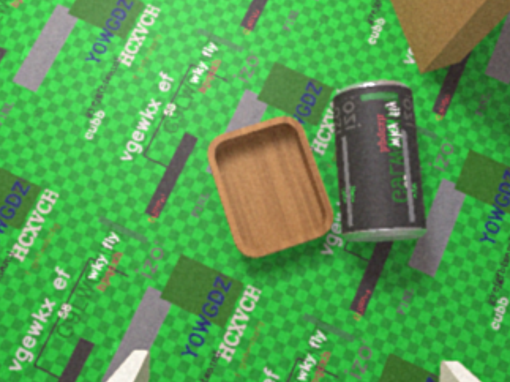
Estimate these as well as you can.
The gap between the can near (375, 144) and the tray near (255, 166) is 0.005m.
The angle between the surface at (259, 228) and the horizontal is 0°.
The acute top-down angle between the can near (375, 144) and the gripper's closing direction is 86°.
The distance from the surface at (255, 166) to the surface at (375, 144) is 0.108m.
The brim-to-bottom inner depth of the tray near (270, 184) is 0.021m.
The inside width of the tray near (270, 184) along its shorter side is 0.072m.
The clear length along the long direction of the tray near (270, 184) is 0.094m.
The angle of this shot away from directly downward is 9°.
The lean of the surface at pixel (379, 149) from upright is 80°.
